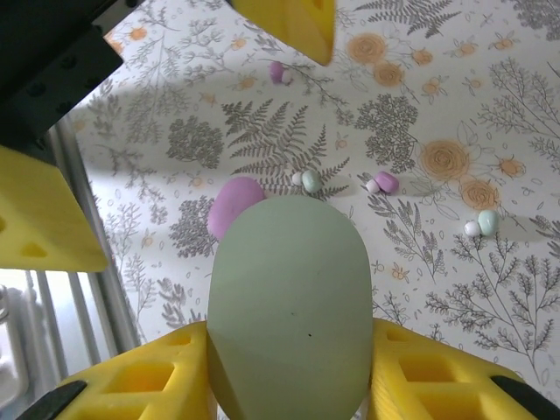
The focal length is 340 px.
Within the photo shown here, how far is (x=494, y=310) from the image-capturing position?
25.7cm

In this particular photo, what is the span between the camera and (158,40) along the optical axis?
0.41 m

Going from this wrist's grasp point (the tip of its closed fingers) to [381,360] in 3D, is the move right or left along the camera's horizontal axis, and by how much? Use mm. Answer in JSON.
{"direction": "right", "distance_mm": 19}

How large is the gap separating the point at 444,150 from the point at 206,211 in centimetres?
22.4

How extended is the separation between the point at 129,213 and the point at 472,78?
35.7cm

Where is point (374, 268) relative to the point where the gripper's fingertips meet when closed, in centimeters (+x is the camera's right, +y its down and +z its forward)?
(7.5, 1.2, 18.7)

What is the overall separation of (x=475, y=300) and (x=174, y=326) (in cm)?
24.4

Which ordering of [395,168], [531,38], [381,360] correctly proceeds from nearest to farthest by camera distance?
[381,360] < [395,168] < [531,38]

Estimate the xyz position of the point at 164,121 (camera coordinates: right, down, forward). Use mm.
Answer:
(-126, -95, 364)

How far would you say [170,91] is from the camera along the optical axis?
377mm

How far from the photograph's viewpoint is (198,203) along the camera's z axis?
0.33m

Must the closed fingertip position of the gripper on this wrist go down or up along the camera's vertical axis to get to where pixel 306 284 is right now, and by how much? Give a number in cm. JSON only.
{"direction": "up", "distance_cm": 1.8}

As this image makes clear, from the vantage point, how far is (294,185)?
316mm

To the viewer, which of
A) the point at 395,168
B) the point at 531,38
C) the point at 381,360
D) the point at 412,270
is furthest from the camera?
the point at 531,38

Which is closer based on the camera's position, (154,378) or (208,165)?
(154,378)

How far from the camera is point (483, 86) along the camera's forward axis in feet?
1.06

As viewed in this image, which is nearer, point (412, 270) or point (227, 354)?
point (227, 354)

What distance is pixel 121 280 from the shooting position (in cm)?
31.0

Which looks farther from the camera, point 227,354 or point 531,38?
point 531,38

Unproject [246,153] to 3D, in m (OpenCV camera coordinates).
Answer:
(-0.035, -0.055, 0.335)

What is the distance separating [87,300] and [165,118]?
196 millimetres

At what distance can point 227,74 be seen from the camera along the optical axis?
37.3 cm

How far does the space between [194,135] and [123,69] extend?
0.14 meters

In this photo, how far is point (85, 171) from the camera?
14.06 inches

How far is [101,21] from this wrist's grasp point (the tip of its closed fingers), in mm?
134

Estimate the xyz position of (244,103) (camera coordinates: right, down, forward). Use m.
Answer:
(-0.040, -0.110, 0.356)

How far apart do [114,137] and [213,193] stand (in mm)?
138
